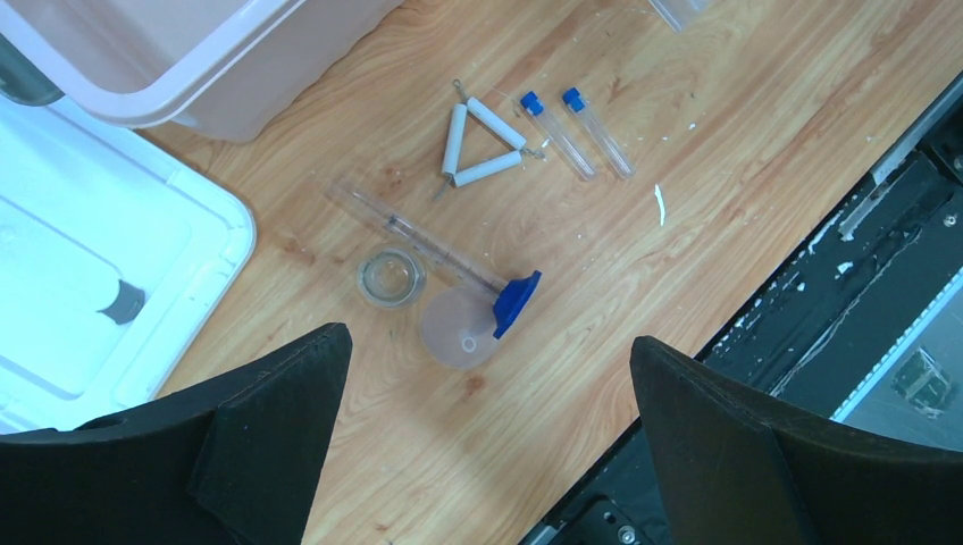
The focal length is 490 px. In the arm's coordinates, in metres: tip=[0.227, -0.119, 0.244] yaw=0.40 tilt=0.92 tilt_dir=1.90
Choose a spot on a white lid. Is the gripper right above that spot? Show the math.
White lid: pixel (115, 218)
Where the gripper would land: (461, 314)
Offset right in the image ≈ -0.253 m
Offset up in the image ≈ 0.065 m
Image right, in the arm's axes = (cos(yaw), sin(yaw)) = (cos(0.40), sin(0.40)) = (0.921, 0.389)
Image up, in the arm's axes = (-sin(yaw), cos(yaw)) = (-0.389, 0.921)
Move = offset right × image right + offset up × image up = -0.253 × (0.921, 0.389) + 0.065 × (-0.389, 0.921) = (-0.258, -0.039) m
New position = tip + move = (0.227, -0.119) + (-0.258, -0.039) = (-0.031, -0.158) m
Length of the move = √((-0.258)² + (-0.039)²) = 0.261 m
Lined up (within 0.02 m)? 0.261 ≥ 0.02, so no
